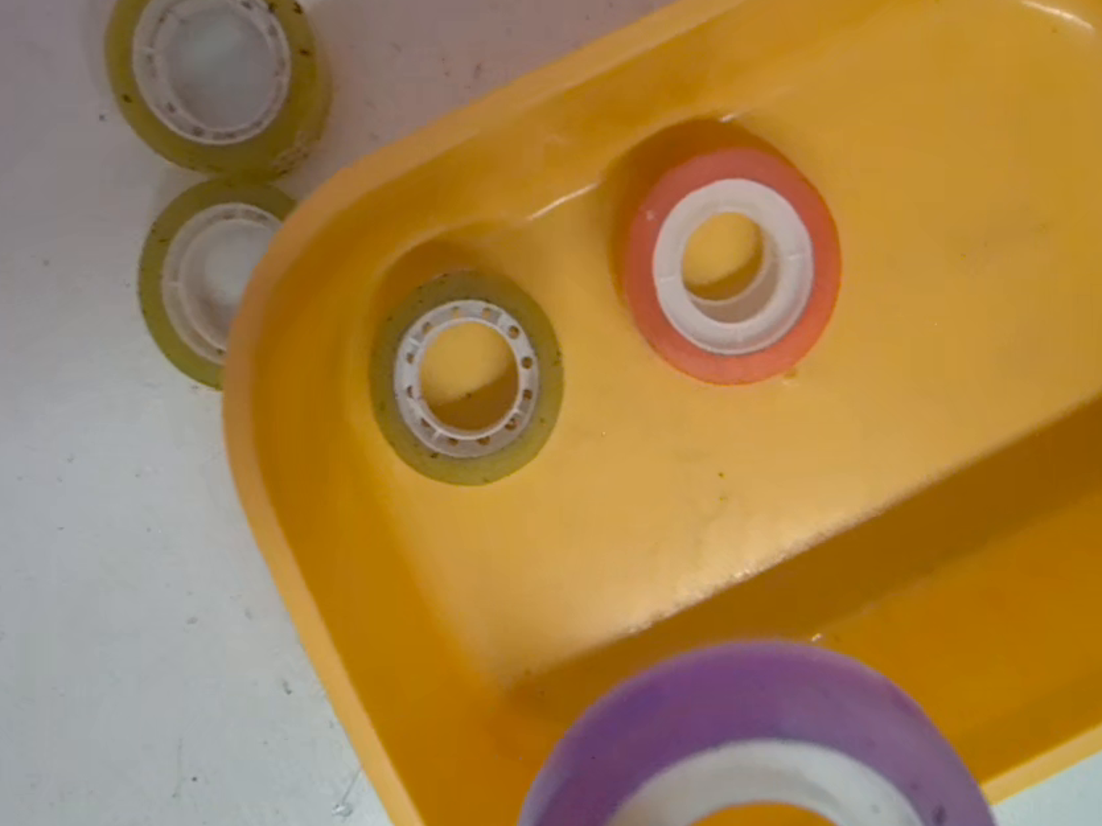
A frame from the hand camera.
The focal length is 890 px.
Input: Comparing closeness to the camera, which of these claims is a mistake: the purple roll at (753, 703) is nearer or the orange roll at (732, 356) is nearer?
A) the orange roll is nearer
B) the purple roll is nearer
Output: A
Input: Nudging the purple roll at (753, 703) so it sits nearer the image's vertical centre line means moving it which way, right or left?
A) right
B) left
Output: B
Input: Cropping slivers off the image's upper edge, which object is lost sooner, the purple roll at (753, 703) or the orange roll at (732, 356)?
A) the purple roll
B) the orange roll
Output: B
